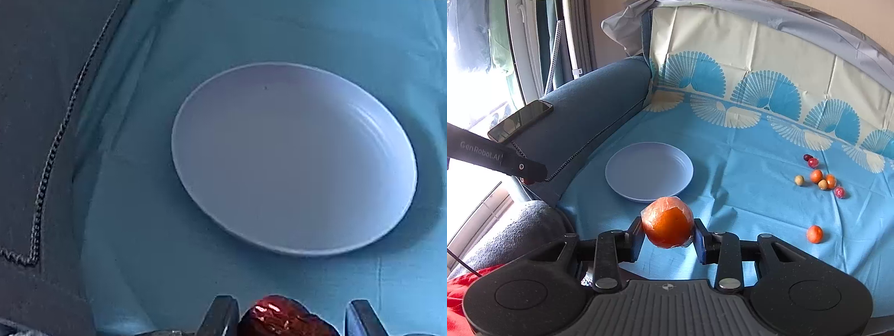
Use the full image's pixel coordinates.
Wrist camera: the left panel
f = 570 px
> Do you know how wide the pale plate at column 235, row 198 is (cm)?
The pale plate at column 235, row 198: about 19.7 cm.
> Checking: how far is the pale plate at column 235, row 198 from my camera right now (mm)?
Somewhere near 420 mm.
